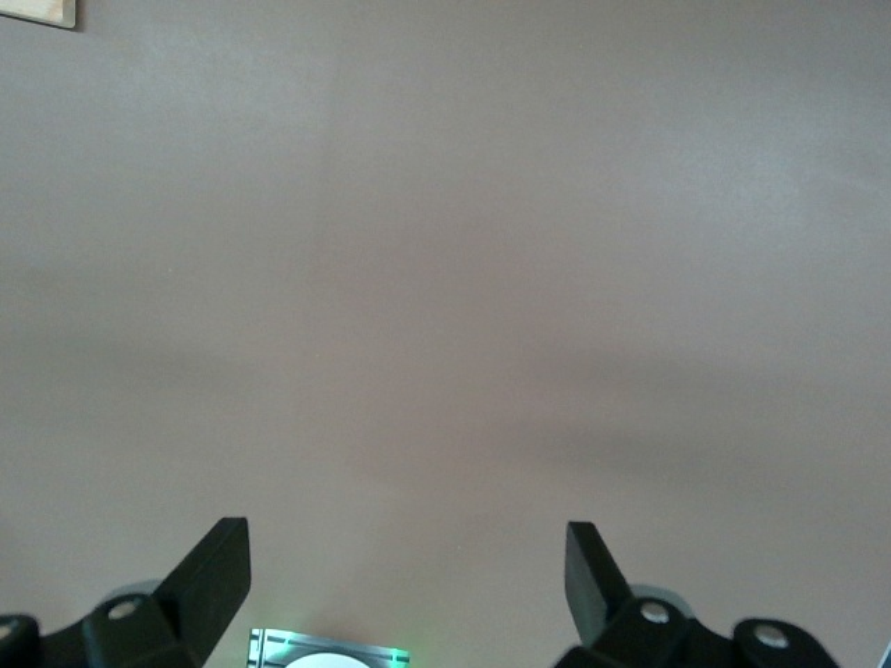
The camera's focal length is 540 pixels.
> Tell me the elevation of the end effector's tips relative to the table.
The drop is 39.8 cm.
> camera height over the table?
The camera is at 54.2 cm.
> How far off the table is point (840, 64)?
Its height is 0.0 cm.
